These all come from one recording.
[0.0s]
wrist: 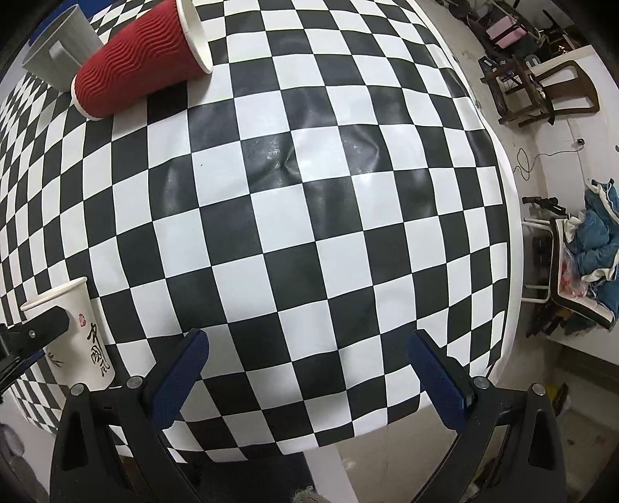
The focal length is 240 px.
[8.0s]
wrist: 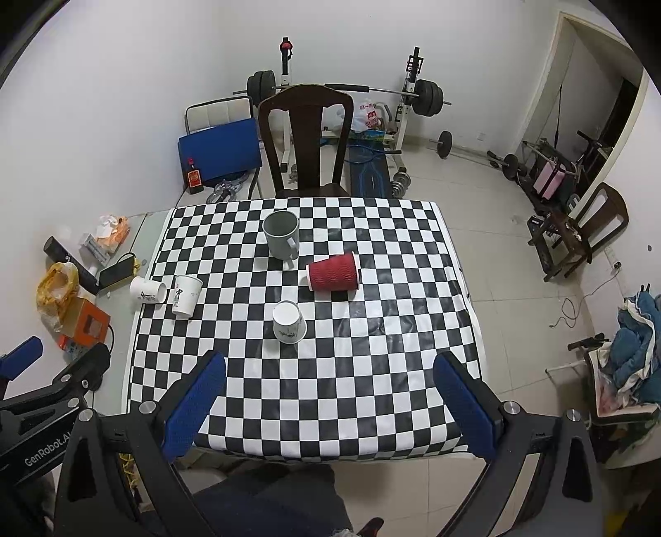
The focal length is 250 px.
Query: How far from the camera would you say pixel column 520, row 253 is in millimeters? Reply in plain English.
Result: 1622 millimeters, roughly.
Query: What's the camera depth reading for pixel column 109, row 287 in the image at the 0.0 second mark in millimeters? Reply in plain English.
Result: I'd say 140 millimeters.
